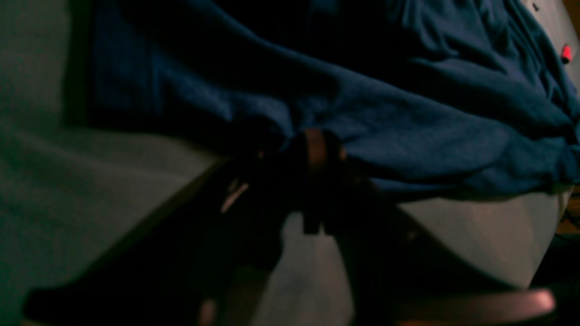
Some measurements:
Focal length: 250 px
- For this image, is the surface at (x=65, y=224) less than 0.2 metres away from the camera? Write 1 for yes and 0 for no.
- 1
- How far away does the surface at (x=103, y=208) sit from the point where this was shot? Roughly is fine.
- Its depth is about 0.09 metres.
